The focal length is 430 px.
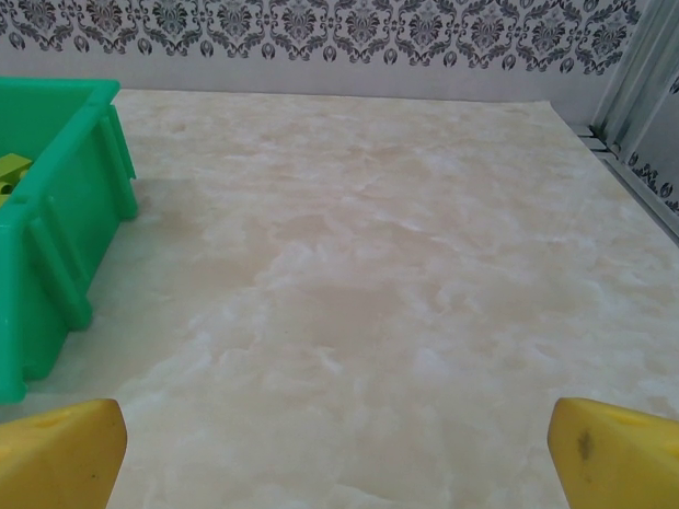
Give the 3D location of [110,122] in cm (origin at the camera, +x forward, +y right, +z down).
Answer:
(23.7, -12.8, -7.4)

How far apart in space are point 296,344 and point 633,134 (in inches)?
17.12

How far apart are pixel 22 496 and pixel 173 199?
259 mm

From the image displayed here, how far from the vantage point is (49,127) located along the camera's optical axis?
0.261 metres

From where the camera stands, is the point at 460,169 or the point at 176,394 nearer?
the point at 176,394

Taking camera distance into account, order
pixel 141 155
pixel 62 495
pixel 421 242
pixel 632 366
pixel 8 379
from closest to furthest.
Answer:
pixel 62 495 → pixel 8 379 → pixel 632 366 → pixel 421 242 → pixel 141 155

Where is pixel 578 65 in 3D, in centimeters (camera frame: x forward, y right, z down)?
(43.6, 24.3, -19.2)

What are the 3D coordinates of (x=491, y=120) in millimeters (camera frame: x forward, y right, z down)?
(424, 149, -131)

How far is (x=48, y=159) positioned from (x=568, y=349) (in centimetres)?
26.7

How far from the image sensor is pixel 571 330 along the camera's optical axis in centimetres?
23.2

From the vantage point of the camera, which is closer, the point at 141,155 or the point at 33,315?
the point at 33,315

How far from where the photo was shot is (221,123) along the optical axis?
0.391 meters

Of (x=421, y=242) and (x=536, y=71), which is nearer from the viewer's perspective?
(x=421, y=242)

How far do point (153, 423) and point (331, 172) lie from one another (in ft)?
0.724

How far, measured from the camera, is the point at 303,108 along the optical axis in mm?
421

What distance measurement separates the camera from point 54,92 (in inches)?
9.76

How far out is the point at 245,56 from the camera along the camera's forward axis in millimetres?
422

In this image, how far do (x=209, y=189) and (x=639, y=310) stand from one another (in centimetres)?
28.6

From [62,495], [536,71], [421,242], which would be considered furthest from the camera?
[536,71]

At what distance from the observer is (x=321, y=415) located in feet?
0.620

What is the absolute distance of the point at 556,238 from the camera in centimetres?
29.2

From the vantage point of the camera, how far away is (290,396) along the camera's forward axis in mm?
195

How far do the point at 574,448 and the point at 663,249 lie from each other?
269 millimetres
